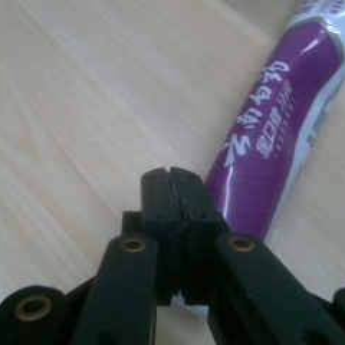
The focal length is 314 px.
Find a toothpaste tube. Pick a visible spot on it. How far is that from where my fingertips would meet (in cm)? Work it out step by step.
Where the fingertips would meet: at (163, 190), depth ≈ 11.2 cm
Toothpaste tube: at (273, 123), depth ≈ 13.3 cm
Forward = object depth − fingertip depth = 13.3 − 11.2 = 2.1 cm
Right of the fingertips ≈ 4.9 cm
Down from the fingertips ≈ -2.8 cm
Total distance = √(forward² + right² + down²) = √(2.1² + 4.9² + (-2.8)²) = 6.0 cm
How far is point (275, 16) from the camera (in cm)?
17.5
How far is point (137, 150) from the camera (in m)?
0.147
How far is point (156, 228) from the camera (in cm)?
7.7
